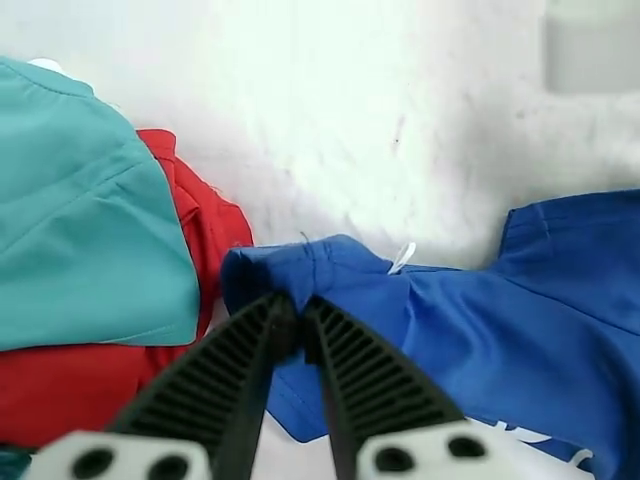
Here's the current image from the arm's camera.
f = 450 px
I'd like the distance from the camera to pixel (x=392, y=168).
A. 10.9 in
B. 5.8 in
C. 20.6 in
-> A
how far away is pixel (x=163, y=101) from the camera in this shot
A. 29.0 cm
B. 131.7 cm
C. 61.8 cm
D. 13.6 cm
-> A
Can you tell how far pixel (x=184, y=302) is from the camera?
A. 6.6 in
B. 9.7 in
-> B
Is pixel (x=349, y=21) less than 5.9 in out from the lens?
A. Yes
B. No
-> B
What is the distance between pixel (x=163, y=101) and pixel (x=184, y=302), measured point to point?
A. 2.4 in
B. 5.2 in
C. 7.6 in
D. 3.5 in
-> B
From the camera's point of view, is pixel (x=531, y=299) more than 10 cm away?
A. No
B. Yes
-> B
